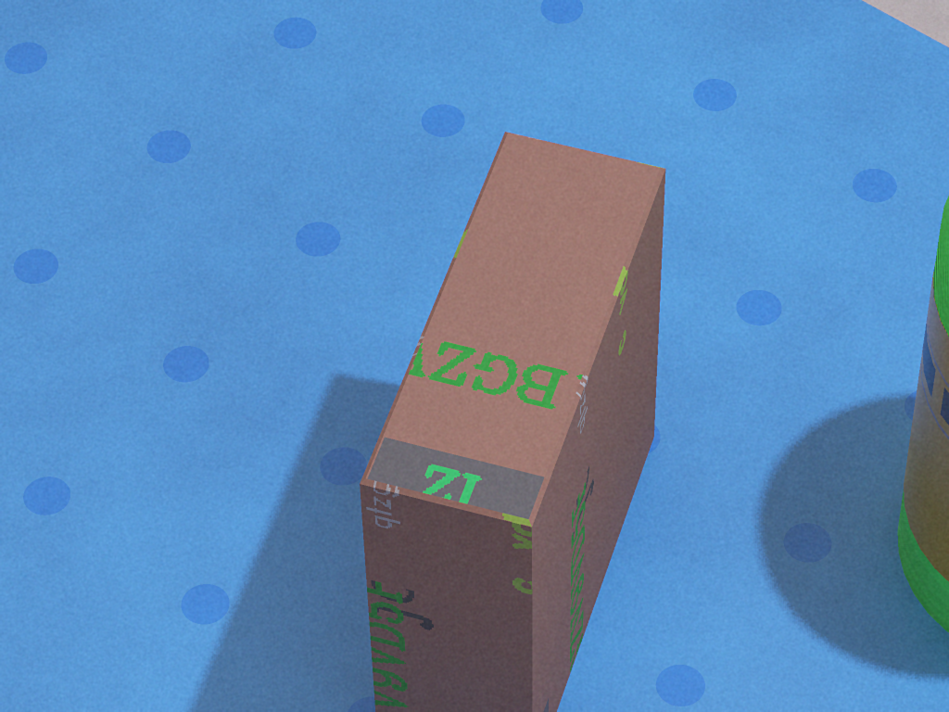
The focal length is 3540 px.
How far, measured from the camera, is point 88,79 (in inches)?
29.30

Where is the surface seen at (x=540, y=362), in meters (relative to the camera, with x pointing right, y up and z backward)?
(0.011, -0.001, -0.594)

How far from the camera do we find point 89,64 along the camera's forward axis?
74.7 cm

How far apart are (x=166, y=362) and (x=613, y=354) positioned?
120mm

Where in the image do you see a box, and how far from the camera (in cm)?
[516,436], 58.5 cm

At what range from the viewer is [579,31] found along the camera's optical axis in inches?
29.54

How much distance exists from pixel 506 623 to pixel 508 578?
0.01 metres

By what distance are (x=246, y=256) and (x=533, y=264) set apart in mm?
121

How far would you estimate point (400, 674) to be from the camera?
623 millimetres

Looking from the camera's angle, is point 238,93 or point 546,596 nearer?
point 546,596

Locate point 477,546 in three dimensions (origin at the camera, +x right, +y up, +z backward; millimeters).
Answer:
(1, -31, -584)

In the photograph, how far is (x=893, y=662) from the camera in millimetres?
653

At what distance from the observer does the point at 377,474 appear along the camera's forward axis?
58.1 cm

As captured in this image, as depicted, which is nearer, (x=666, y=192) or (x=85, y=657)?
(x=85, y=657)

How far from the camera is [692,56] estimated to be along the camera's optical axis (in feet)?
2.45

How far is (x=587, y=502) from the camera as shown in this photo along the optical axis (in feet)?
2.05

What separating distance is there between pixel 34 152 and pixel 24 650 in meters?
0.12
